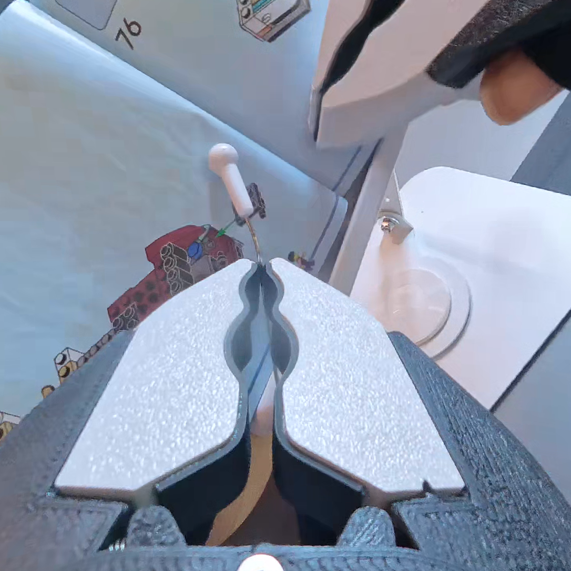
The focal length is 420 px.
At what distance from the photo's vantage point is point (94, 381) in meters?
0.080

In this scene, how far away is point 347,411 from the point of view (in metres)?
0.077

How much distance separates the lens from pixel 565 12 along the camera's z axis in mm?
90

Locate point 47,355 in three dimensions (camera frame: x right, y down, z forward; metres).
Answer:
(-0.074, 0.022, 0.126)

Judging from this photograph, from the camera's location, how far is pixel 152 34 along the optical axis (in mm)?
140

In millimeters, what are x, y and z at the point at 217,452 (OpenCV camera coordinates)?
(-12, 28, 68)

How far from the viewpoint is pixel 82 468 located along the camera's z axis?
0.211 ft

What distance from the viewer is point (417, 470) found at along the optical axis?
0.068m

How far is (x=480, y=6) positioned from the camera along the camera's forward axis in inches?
3.88

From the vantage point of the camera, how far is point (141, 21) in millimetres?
138

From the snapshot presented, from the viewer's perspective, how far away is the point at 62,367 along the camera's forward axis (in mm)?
128

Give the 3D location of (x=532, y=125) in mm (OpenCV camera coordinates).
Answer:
(179, -116, 325)
